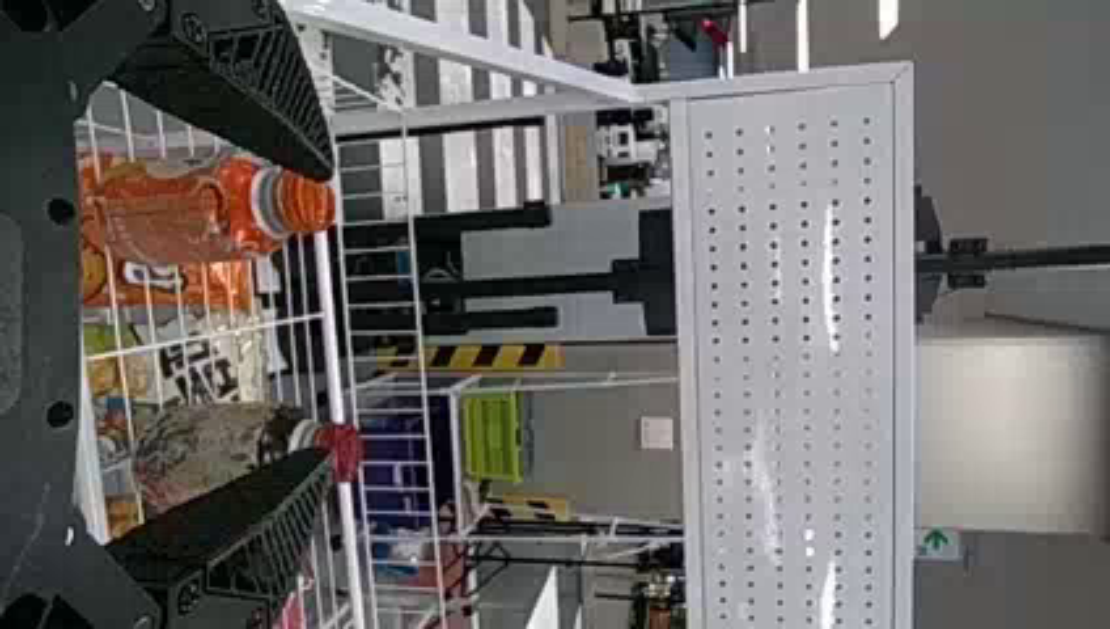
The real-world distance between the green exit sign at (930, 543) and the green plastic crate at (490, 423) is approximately 238.6 centimeters.
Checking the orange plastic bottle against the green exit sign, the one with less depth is the orange plastic bottle.
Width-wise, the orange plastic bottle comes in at 5.7 centimeters.
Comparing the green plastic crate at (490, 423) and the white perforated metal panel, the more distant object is the green plastic crate.
